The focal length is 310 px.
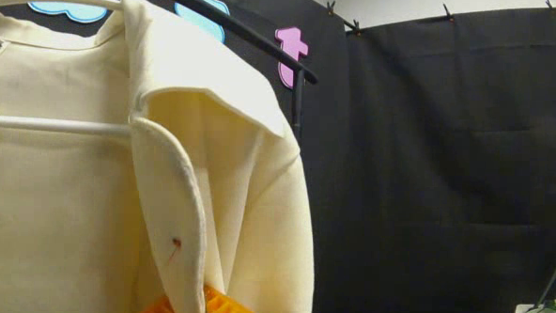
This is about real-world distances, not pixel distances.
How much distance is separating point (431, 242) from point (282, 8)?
46.87 inches

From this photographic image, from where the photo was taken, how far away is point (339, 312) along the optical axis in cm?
116.7

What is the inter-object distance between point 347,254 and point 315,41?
1.041 m

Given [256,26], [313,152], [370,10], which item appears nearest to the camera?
[256,26]

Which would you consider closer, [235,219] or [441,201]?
[235,219]

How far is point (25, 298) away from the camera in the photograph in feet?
0.404

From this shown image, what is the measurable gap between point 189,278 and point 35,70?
0.171 metres

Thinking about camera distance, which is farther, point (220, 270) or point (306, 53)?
point (306, 53)

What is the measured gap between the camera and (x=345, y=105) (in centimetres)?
137.3

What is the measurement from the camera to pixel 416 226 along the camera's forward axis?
1.109 m

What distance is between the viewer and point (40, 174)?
0.142 metres

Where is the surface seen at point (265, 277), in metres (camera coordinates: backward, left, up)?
(-0.154, 0.003, -0.075)

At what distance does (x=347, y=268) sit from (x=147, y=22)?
131.7 cm

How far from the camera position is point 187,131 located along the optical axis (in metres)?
0.134

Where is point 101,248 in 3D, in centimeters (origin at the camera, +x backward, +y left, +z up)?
(-15.8, 10.7, -6.9)

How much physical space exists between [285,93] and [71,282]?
3.423 ft

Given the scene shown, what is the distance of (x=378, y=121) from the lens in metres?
1.317

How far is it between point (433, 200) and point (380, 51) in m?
0.811

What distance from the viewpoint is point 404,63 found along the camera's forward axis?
1.269 m

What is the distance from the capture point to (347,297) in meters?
1.175

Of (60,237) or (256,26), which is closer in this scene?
(60,237)

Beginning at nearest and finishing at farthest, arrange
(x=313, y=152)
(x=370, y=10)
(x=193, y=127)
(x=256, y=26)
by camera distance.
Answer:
1. (x=193, y=127)
2. (x=256, y=26)
3. (x=313, y=152)
4. (x=370, y=10)

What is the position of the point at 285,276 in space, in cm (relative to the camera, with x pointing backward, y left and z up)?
(-15.3, -0.8, -7.3)
